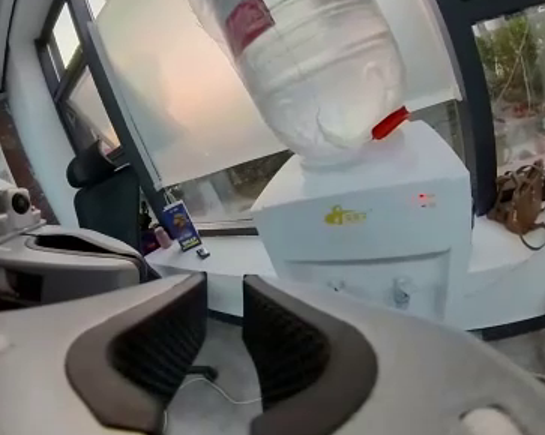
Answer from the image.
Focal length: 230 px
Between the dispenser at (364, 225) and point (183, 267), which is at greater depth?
point (183, 267)
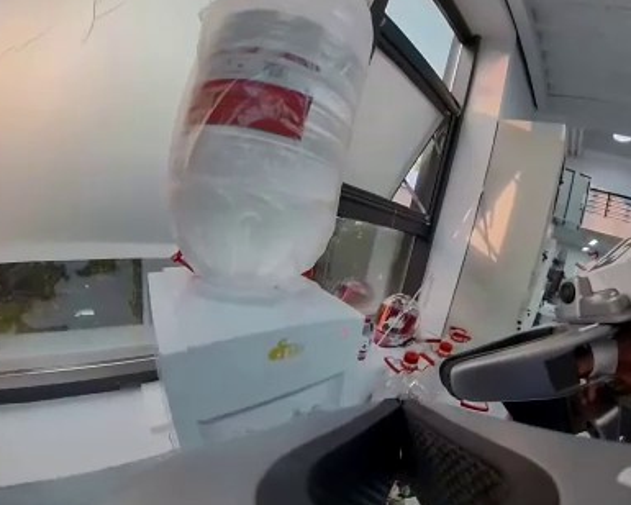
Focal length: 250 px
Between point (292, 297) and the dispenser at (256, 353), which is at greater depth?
point (292, 297)
